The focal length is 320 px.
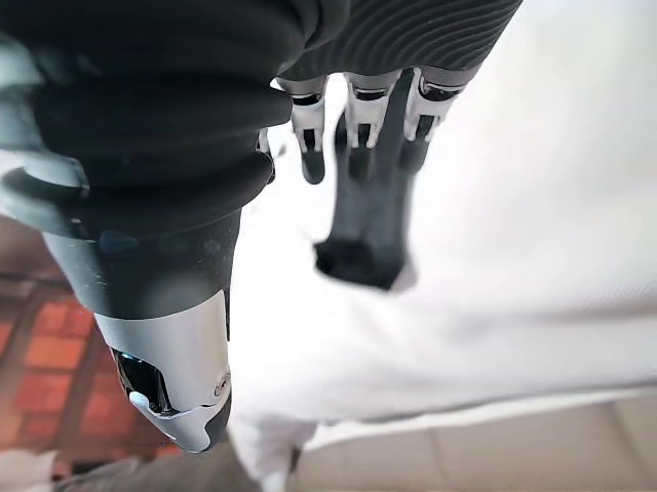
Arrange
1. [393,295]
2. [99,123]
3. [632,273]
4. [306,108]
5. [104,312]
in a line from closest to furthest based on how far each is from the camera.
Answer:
1. [99,123]
2. [104,312]
3. [306,108]
4. [632,273]
5. [393,295]

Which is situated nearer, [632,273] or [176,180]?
[176,180]

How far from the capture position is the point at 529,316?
0.913ft

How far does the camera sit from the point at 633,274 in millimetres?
218

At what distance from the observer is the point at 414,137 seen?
5.79 inches

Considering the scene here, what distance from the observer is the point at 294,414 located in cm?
60.2

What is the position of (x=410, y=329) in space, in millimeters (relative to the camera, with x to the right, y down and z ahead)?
(100, 75, 342)

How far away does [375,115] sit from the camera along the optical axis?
141 mm

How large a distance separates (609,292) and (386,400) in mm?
316

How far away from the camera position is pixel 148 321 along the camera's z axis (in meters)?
0.069

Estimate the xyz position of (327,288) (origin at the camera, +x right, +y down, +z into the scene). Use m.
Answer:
(0.017, 0.039, 0.417)

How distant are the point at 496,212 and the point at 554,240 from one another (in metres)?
0.044

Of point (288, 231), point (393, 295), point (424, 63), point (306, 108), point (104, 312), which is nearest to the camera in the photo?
point (104, 312)

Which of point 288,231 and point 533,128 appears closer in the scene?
point 533,128

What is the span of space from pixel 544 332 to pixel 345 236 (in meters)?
0.207

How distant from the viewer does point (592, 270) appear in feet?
0.747

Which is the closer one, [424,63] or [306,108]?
[424,63]

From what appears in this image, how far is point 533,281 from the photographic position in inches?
10.00

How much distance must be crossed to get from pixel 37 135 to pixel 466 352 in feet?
1.168

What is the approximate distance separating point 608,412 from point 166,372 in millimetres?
415

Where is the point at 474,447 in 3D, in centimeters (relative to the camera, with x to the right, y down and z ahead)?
(20.5, 24.4, 41.8)

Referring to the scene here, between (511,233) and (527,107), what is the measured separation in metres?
0.092

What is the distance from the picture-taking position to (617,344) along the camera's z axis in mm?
261
